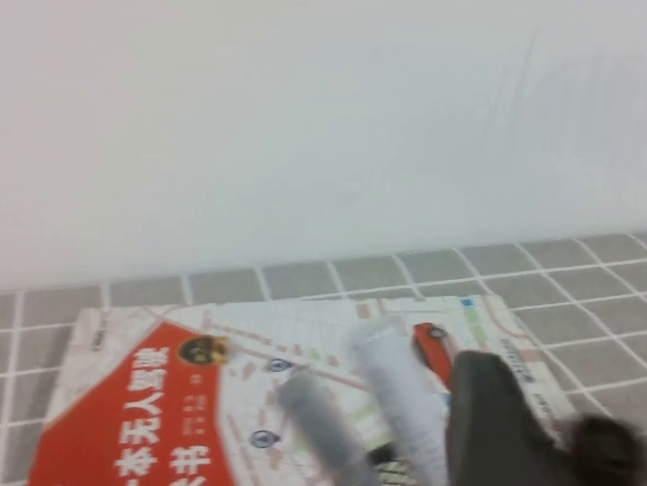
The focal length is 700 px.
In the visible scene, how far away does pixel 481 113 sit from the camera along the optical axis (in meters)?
0.469

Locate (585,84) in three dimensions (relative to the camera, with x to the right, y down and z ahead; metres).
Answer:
(0.176, -0.107, 0.477)

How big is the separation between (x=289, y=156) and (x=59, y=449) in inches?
8.90

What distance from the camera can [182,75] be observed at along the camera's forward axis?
40.9 cm

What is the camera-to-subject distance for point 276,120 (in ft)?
1.435

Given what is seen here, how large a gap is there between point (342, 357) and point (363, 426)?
5.6 centimetres

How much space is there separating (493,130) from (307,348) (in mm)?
204

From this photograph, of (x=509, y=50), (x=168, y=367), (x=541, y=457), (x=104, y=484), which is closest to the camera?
(x=541, y=457)

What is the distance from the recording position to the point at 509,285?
19.07 inches

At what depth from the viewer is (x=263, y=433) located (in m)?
0.326

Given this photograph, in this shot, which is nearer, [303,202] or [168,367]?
[168,367]

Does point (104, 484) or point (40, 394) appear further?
point (40, 394)

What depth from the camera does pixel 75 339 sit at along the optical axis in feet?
1.269

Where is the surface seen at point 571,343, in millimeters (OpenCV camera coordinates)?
(150, 61, 425)

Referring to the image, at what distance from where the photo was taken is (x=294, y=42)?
0.415m

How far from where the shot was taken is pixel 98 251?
0.454 m

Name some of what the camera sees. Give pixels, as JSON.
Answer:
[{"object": "whitish cylinder", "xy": [396, 394]}]
